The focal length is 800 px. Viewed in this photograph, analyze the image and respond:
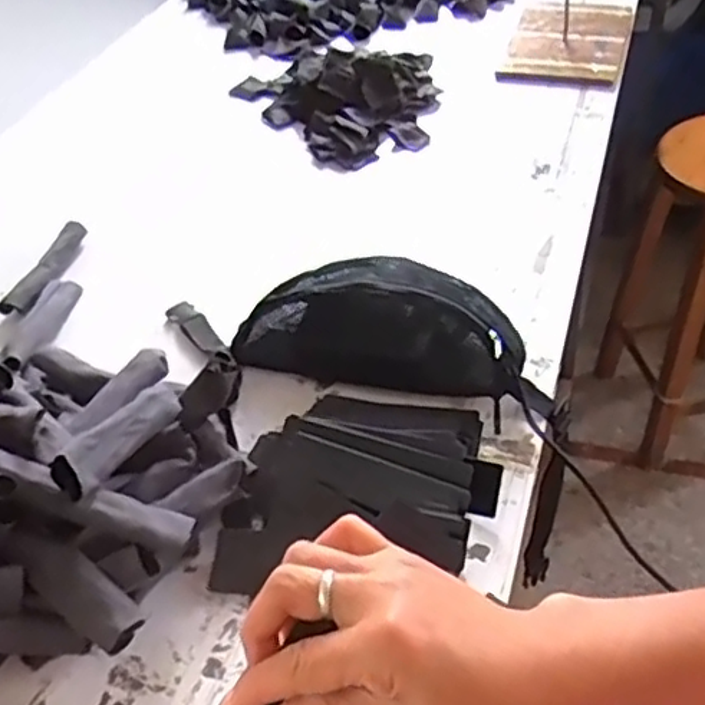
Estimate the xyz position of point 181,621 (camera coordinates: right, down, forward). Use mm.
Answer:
(-130, 205, 623)

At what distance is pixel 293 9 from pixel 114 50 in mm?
352

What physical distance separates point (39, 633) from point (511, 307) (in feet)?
1.803

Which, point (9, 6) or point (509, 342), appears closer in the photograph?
point (509, 342)

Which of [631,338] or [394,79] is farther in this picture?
[631,338]

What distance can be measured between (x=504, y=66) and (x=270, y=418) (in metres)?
0.759

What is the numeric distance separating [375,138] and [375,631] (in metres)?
0.869

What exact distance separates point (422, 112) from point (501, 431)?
598 millimetres

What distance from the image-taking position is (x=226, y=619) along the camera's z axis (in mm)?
616

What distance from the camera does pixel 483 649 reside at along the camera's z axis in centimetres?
32.3

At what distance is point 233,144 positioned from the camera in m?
1.225

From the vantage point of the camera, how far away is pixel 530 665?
32.7cm

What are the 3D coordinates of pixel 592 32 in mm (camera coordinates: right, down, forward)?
(390, -521, 1271)

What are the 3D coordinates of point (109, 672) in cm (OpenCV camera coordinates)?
(-17.6, 23.3, 59.9)

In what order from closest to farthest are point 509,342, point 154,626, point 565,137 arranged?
point 154,626, point 509,342, point 565,137

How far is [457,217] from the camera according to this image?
3.284 ft

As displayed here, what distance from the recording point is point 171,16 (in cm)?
152.4

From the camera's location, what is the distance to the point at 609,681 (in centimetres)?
33.5

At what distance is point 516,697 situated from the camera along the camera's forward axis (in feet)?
1.070

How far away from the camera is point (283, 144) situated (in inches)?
45.07

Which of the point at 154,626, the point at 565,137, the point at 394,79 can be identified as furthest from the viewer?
the point at 394,79

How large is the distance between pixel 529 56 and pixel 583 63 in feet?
0.289

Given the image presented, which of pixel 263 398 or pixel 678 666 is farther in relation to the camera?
pixel 263 398
